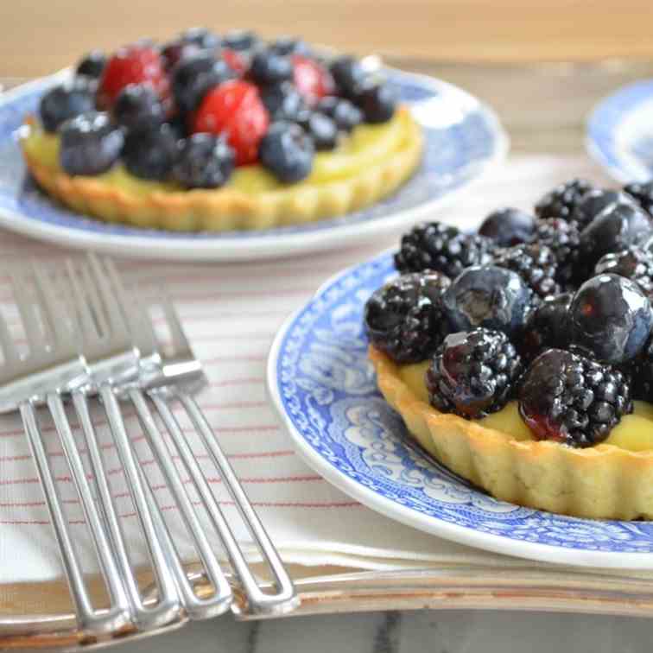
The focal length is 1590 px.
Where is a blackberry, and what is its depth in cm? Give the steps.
Position in the image: (573, 398)
Edges: (519, 389), (631, 408)
Apparent size = sqrt((631 - 519)^2 + (408 - 389)^2) = 114 px
Real size ≈ 2.3 cm
Distance from the camera = focal length * real size / apparent size = 1590 * 2.3 / 114 = 32.1 cm
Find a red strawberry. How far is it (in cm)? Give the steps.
Position in the image: (234, 117)
Edges: (216, 86), (257, 157)
Apparent size = sqrt((257 - 216)^2 + (157 - 86)^2) = 82 px
Real size ≈ 2.4 cm
Distance from the camera = focal length * real size / apparent size = 1590 * 2.4 / 82 = 46.5 cm
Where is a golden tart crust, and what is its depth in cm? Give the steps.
Position in the image: (233, 200)
Edges: (50, 193), (416, 166)
Apparent size = sqrt((416 - 50)^2 + (193 - 166)^2) = 367 px
Real size ≈ 10.5 cm
Distance from the camera = focal length * real size / apparent size = 1590 * 10.5 / 367 = 45.5 cm
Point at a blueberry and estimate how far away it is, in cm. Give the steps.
Position in the image: (611, 318)
Edges: (596, 276), (625, 361)
Apparent size = sqrt((625 - 596)^2 + (361 - 276)^2) = 90 px
Real size ≈ 1.9 cm
Distance from the camera = focal length * real size / apparent size = 1590 * 1.9 / 90 = 33.6 cm
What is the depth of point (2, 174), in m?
0.481
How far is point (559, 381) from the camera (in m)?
0.323
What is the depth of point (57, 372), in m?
0.367
